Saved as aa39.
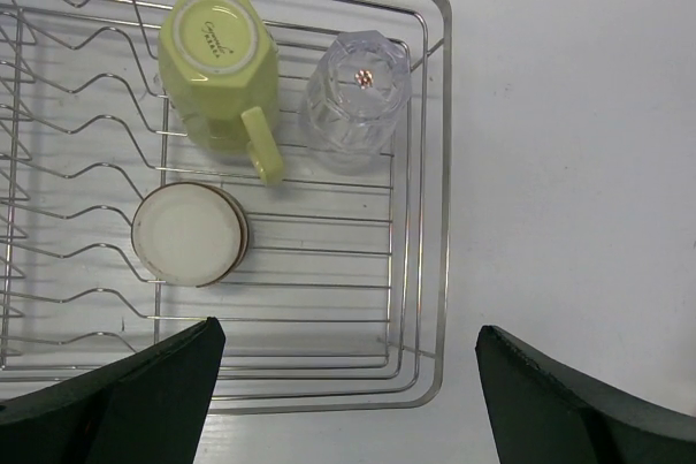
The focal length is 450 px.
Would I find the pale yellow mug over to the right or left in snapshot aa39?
Left
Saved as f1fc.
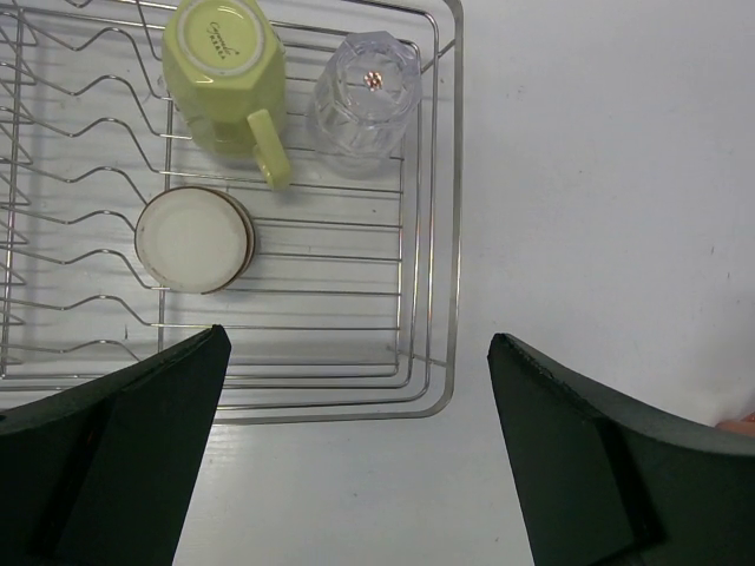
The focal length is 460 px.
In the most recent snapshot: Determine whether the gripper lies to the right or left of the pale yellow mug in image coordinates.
Right
